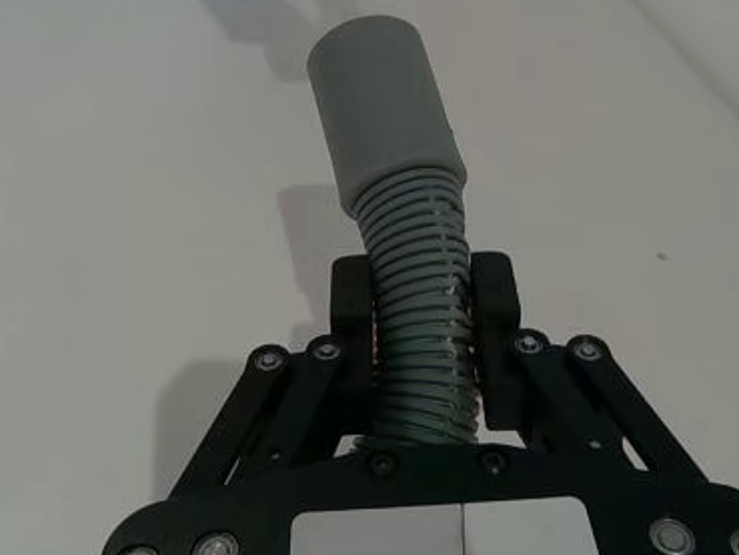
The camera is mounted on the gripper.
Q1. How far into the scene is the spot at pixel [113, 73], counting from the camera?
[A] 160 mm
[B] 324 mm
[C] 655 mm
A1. [B]

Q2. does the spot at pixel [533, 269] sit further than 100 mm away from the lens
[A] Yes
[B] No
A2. [A]

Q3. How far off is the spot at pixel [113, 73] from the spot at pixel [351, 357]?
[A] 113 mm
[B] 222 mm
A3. [B]

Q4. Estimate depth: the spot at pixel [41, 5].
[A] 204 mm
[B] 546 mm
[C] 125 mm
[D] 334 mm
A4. [D]

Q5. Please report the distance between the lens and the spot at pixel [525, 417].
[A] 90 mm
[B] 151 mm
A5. [B]

